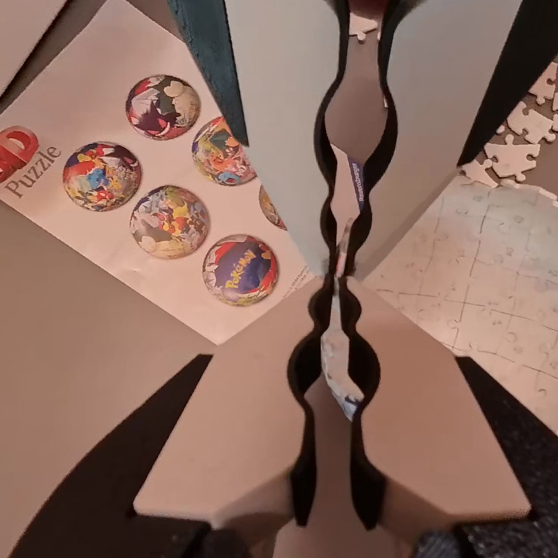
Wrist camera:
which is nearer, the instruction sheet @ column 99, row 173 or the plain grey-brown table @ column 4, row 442 plain grey-brown table
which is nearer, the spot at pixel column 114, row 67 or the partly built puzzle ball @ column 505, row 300 partly built puzzle ball @ column 505, row 300
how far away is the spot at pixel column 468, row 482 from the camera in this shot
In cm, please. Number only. 6.2
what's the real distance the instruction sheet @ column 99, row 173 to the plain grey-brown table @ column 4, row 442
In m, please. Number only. 0.162
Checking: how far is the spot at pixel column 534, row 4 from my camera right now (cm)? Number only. 8.5
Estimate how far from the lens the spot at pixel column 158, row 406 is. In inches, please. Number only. 3.3
